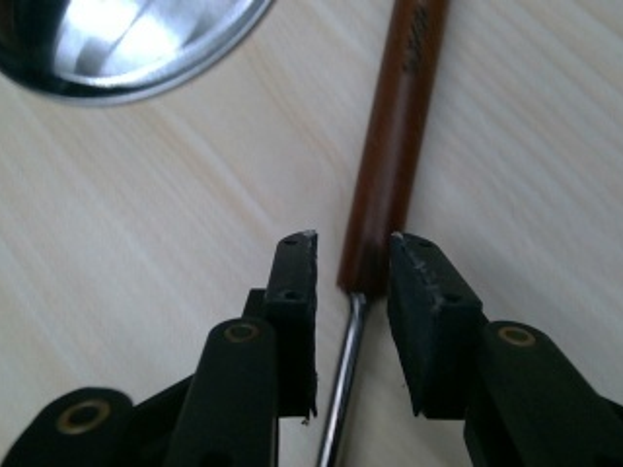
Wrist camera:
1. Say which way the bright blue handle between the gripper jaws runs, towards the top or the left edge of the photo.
The handle is brown rather than bright blue, and it runs towards the top edge of the photo.
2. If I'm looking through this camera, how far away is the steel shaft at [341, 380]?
That's 13.7 centimeters.
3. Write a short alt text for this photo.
A robot gripper's black jaws sit on either side of a utensil with a brown handle and a thin metal shaft, near a shiny round object on a pale wood-grain surface.
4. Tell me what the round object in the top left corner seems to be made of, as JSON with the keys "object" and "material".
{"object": "round object in the top left corner", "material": "metal"}
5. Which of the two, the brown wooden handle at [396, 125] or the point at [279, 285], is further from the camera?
the brown wooden handle at [396, 125]
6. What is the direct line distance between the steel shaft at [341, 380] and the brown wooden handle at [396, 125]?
roughly 8.4 centimeters
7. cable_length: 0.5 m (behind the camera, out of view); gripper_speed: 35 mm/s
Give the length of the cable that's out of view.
The cable's length is given as 0.5 m.
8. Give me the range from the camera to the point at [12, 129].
I'd say 16.7 centimeters.
